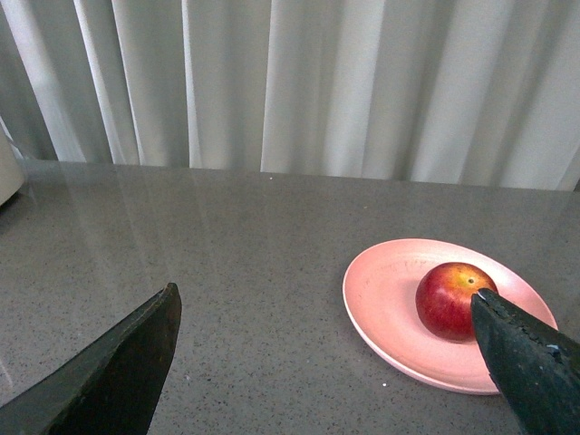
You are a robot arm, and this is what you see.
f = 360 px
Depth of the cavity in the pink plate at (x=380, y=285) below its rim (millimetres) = 23 mm
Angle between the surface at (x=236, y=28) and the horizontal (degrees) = 86 degrees
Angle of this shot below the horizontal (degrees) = 31 degrees
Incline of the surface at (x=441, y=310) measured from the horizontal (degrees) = 73 degrees
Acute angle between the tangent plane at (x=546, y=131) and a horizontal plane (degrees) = 87 degrees
